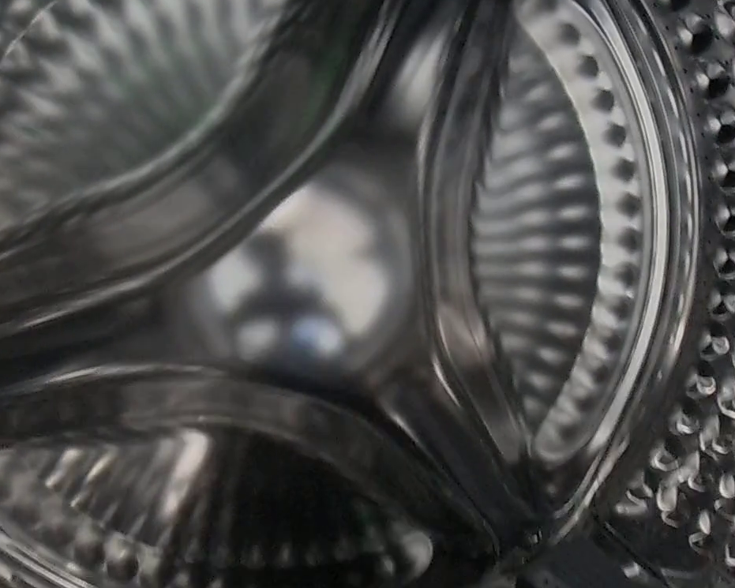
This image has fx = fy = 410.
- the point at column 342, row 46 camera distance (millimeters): 159
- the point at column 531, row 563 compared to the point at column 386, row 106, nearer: point at column 386, row 106
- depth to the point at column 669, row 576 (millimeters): 178
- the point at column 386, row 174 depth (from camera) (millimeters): 168
